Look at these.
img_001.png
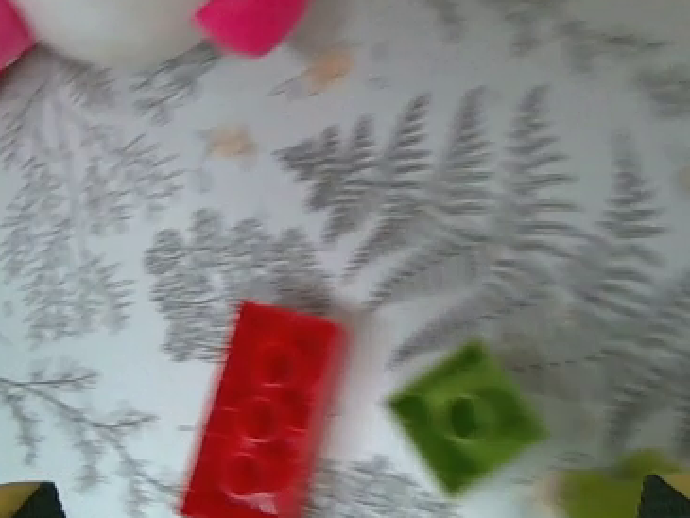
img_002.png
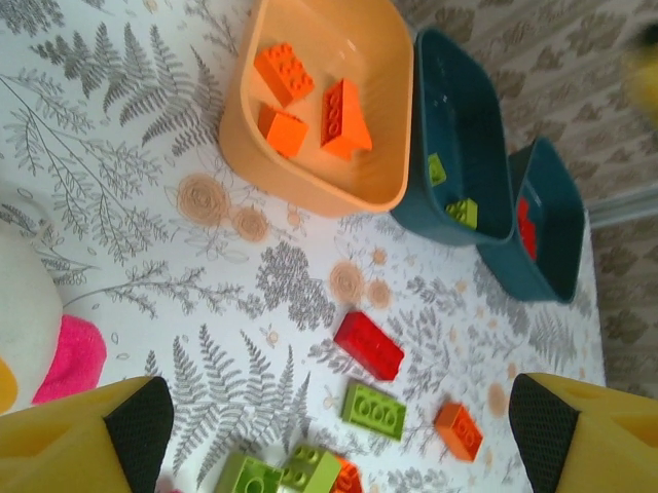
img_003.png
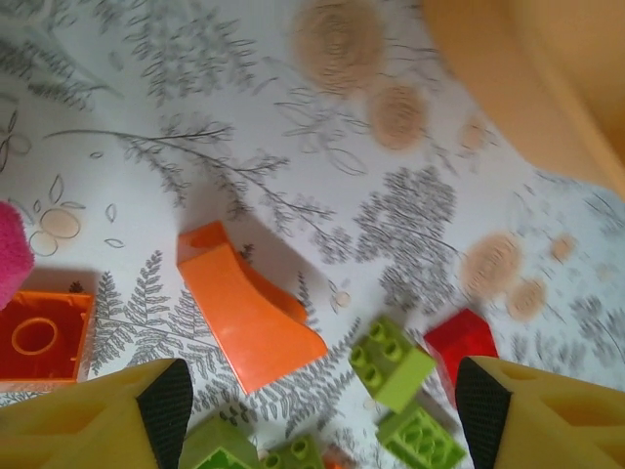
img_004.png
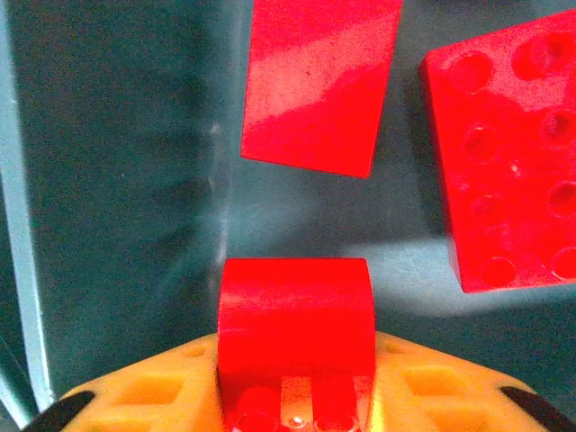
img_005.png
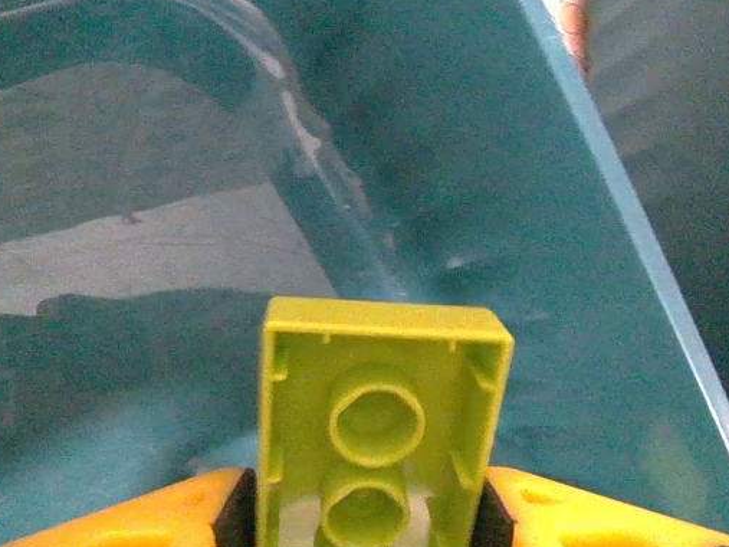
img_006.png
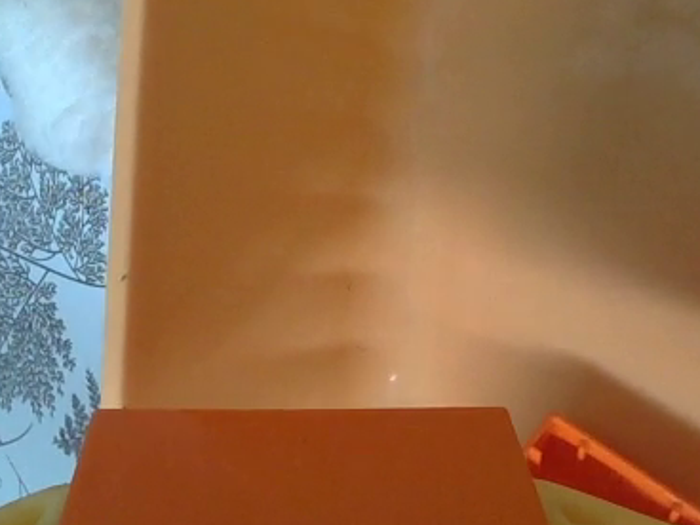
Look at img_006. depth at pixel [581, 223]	14cm
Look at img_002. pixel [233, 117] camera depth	28cm
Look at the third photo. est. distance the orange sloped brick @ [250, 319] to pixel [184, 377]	5cm
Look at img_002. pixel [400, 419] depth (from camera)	36cm
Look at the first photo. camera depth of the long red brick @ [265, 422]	21cm
